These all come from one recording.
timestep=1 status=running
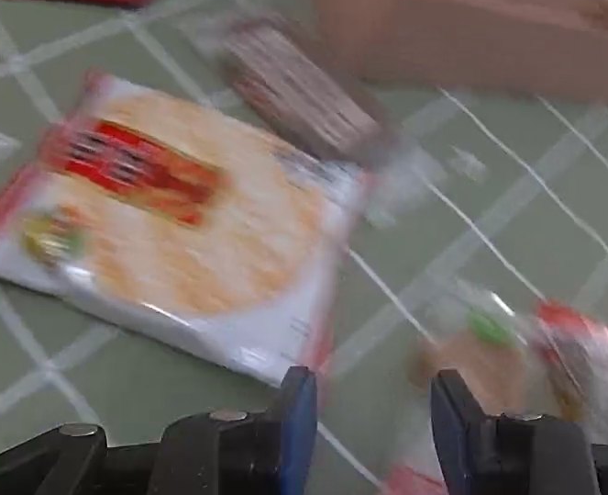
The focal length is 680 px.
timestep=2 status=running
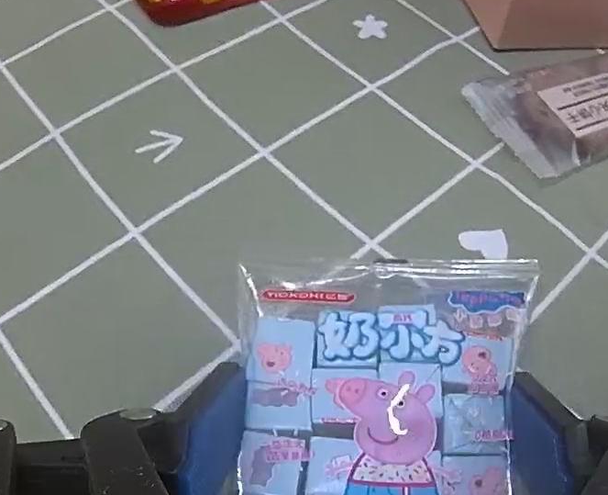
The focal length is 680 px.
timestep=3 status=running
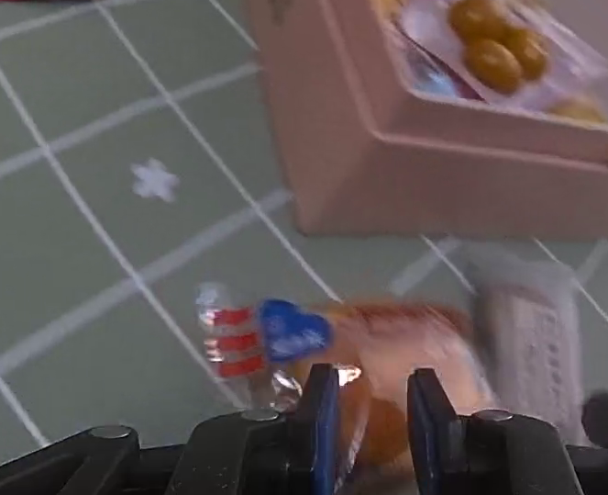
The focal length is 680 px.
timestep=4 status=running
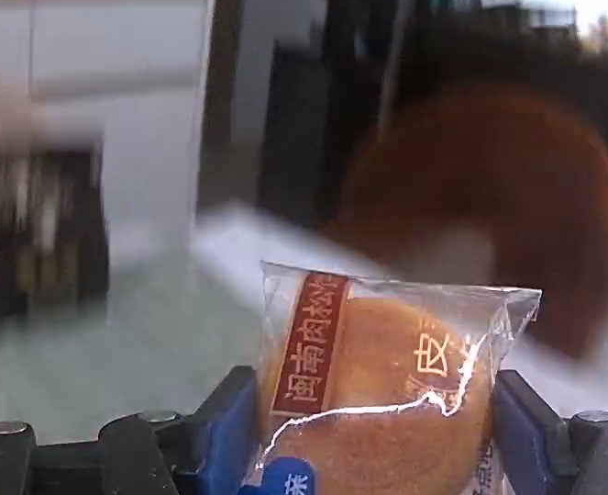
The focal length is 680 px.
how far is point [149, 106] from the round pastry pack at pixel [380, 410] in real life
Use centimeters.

142.7

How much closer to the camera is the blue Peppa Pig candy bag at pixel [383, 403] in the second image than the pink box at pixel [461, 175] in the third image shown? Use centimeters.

6.9

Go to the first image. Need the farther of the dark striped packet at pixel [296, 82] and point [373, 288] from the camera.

dark striped packet at pixel [296, 82]

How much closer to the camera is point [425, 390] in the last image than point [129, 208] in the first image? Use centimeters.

5.0

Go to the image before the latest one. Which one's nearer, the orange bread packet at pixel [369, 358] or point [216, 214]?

orange bread packet at pixel [369, 358]

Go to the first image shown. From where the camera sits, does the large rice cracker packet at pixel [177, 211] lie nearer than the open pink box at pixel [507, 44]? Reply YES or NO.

YES

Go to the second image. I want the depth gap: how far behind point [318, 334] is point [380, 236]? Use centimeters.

4.8

